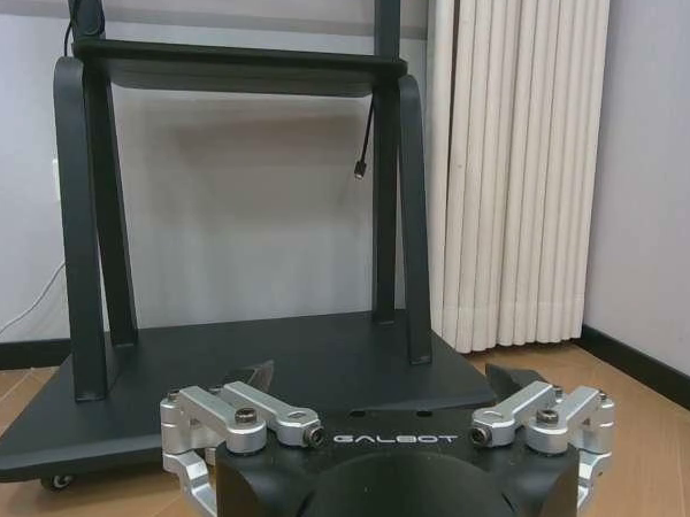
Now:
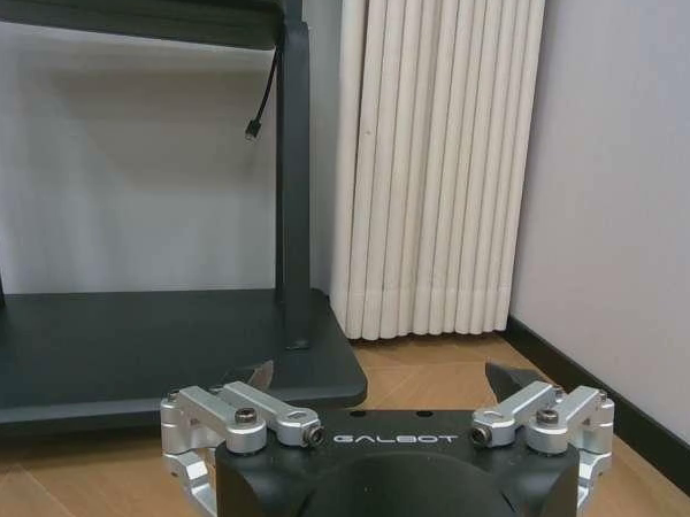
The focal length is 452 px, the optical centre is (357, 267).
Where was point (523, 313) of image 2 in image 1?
[598, 320]
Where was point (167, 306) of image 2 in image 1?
[282, 332]
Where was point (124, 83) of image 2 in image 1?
[234, 133]
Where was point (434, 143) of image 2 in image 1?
[515, 172]
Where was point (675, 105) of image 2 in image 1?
out of view
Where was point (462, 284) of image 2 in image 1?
[542, 297]
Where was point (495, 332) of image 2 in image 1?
[571, 340]
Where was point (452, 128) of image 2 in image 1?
[530, 158]
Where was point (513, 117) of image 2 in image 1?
[582, 145]
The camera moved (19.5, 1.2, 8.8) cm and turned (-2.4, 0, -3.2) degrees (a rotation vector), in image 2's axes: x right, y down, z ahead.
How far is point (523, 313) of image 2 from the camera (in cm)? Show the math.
Match in image 1: (598, 320)
Lens distortion: small
Corrected for the turn = (598, 320) rotated by (2.4, 0, 3.2) degrees = (594, 314)
Disparity in x = 594 - 523 = 71 px
Pixels from centre = 594 - 357 = 237 px
Depth = (focal length * move right - pixels from centre * move ahead) / disparity = (452 * 19.5 - 237 * 8.8) / 71 = (8814 - 2085.6) / 71 = 6728.4 / 71 = 94.8 cm
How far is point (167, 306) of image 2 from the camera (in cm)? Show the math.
Match in image 1: (282, 332)
Lens distortion: small
Corrected for the turn = (282, 332) rotated by (2.4, 0, 3.2) degrees = (279, 309)
Disparity in x = 279 - 167 = 112 px
Pixels from centre = 279 - 357 = -78 px
Depth = (focal length * move right - pixels from centre * move ahead) / disparity = (452 * 19.5 - (-78) * 8.8) / 112 = (8814 - (-686.4)) / 112 = 9500.4 / 112 = 84.8 cm
